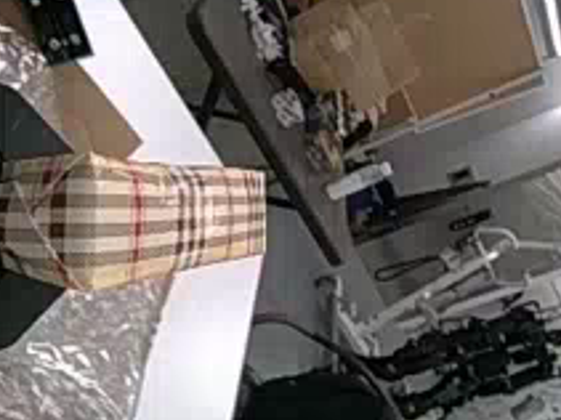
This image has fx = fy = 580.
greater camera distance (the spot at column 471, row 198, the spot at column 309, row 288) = the spot at column 471, row 198
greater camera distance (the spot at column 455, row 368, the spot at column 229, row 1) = the spot at column 455, row 368
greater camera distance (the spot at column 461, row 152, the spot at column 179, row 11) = the spot at column 461, row 152
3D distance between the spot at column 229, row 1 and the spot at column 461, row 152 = 4.44 metres
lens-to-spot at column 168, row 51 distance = 1.95 metres
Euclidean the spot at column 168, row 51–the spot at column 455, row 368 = 2.24 metres
